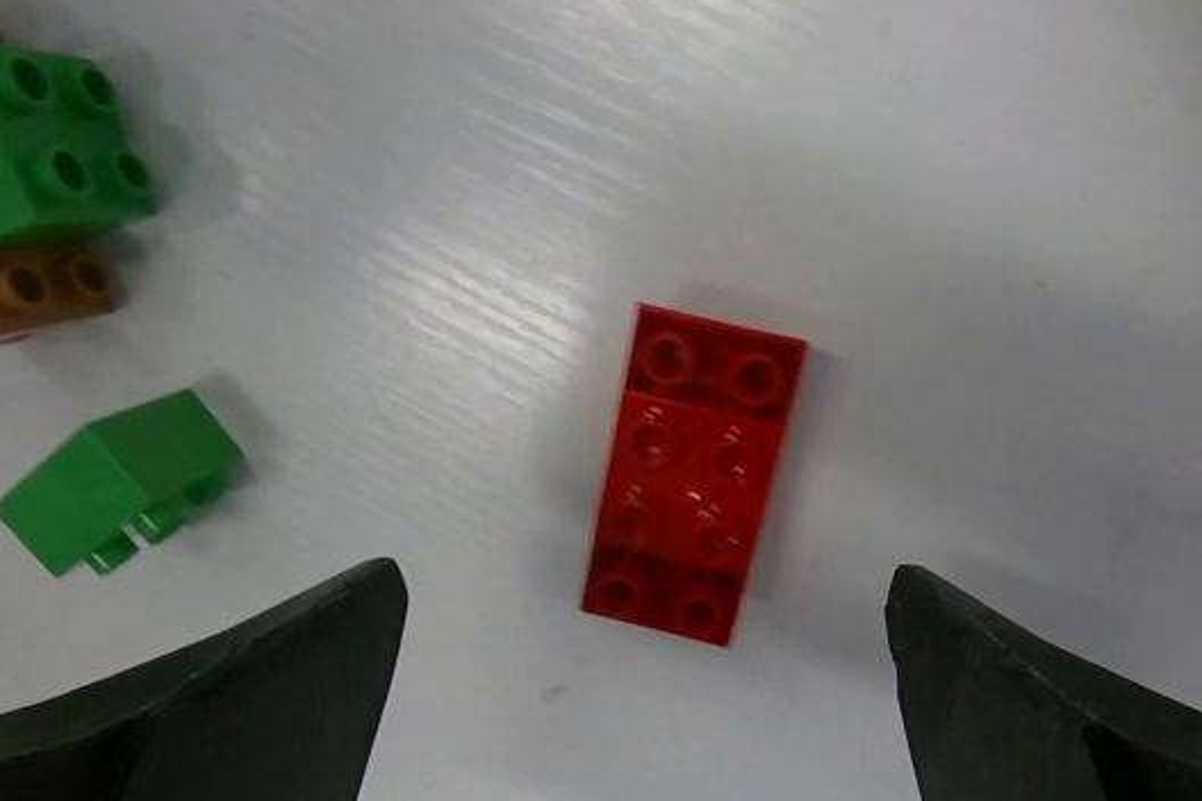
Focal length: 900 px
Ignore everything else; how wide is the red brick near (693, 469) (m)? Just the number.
0.032
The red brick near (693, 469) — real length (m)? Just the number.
0.063
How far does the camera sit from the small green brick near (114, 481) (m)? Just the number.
0.171
